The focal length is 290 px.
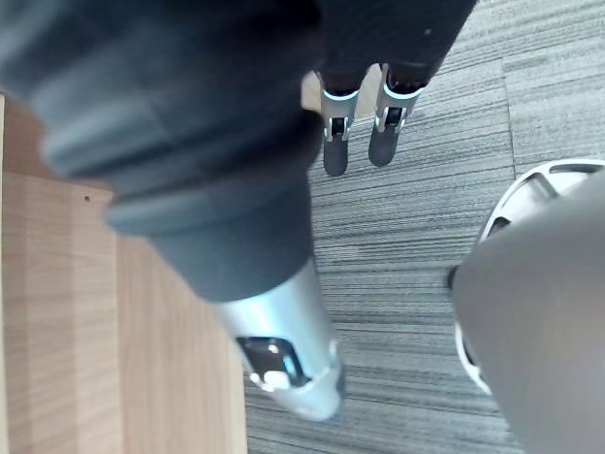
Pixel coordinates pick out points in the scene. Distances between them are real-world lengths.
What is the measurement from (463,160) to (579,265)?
0.482m

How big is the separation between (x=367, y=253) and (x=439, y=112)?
301 millimetres

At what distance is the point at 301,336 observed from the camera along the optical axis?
89 millimetres

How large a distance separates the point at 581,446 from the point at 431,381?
47.8cm

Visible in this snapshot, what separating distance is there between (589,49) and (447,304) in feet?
1.563

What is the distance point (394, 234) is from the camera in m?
0.585

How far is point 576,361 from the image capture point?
0.117 m

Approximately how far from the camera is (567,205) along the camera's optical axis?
0.467 ft

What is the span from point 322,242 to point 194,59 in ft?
1.989

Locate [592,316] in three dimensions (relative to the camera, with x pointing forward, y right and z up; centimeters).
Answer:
(11.3, 11.4, -3.5)

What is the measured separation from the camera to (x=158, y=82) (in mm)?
43

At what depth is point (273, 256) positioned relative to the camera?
0.071 metres

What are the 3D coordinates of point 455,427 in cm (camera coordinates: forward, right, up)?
(51.3, 27.5, -36.1)

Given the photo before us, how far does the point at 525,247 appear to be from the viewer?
0.482ft

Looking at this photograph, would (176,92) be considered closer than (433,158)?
Yes

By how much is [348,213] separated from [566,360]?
0.512 m

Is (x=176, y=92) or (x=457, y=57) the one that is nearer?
(x=176, y=92)

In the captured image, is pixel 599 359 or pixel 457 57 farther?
pixel 457 57

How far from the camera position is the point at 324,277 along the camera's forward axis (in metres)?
0.635

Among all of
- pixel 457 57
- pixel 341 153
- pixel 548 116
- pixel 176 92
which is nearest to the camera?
pixel 176 92

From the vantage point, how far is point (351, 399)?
587 mm

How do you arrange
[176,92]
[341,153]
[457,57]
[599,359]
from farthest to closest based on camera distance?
1. [457,57]
2. [341,153]
3. [599,359]
4. [176,92]

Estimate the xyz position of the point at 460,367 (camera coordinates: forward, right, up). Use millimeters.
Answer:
(520, 283, -253)
